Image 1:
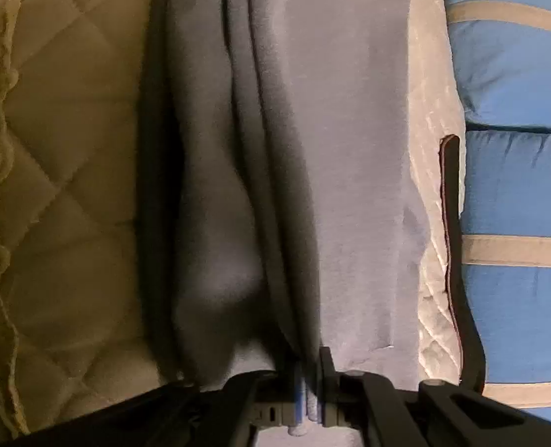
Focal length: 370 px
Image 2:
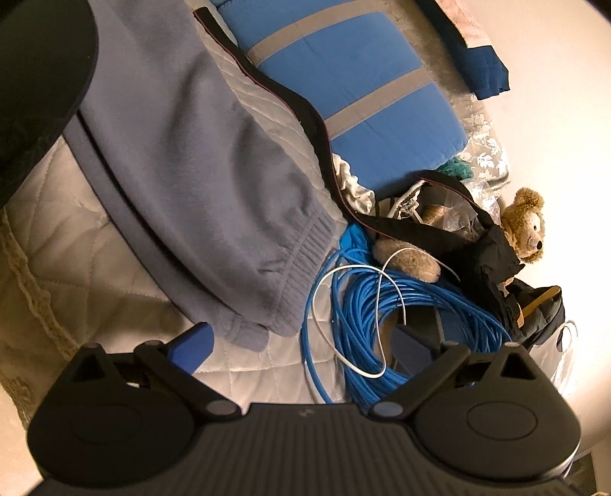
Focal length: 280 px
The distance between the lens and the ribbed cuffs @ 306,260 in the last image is 9.1 in.
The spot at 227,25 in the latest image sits 17.3 in from the camera.
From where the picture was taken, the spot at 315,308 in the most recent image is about 11.9 in away.
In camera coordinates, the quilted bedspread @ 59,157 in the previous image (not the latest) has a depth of 4.2 in.
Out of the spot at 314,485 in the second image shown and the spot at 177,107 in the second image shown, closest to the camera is the spot at 314,485 in the second image shown.
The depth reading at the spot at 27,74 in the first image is 3.7 in.
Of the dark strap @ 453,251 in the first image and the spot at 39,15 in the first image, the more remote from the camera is the dark strap @ 453,251 in the first image.
